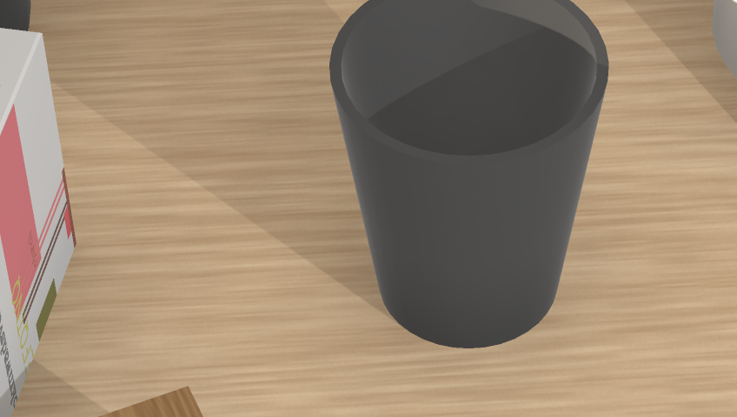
Is the cup near column 468, row 96 less than 1000 mm away from where the picture was taken? Yes or no?
yes
At what distance from the camera does the spot at column 64, row 69 appear in mm?
777 mm
Measure the straight-line distance from the spot at column 64, row 69 to the cup near column 468, row 96. Use mm.
141 mm
From the viewpoint of this shot, is the spot at column 43, row 176 under 2000 mm away? Yes or no?
yes
